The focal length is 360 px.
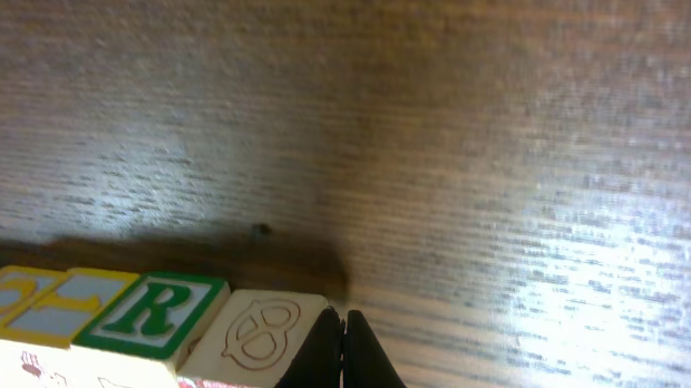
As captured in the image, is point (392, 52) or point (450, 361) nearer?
point (392, 52)

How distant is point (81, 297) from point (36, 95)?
5.8cm

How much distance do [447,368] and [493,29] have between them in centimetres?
9.0

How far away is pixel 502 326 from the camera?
0.094 metres

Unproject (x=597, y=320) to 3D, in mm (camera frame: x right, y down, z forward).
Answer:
(61, 31, 87)

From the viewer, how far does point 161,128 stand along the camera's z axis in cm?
8.9

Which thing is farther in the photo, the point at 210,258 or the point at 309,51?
the point at 210,258

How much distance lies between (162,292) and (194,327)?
1.9 centimetres

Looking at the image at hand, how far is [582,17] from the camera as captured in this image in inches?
2.40

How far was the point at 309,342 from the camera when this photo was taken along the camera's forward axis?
2.86 inches

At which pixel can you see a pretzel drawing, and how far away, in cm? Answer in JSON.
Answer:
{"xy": [260, 329], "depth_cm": 9.1}

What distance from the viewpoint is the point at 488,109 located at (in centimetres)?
7.1

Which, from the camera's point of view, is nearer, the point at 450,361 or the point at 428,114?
the point at 428,114

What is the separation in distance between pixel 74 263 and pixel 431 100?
5.00 inches

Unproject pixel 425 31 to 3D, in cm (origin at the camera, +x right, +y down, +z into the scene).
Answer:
(1.5, -3.0, 6.7)

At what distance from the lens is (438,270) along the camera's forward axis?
9.1cm

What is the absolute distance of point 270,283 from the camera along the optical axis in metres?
0.105

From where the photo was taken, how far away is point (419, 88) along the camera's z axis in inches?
2.83
